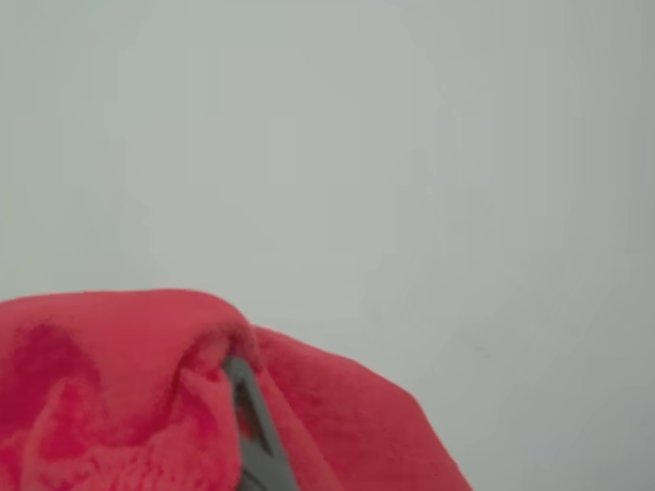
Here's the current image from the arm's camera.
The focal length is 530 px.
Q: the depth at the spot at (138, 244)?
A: 0.60 meters.
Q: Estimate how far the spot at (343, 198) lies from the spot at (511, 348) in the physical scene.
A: 0.24 meters.
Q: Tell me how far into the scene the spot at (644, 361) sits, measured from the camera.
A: 0.58 meters.
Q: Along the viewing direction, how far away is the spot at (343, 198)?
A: 0.58 meters.
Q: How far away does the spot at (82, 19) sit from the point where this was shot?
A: 0.57 meters.
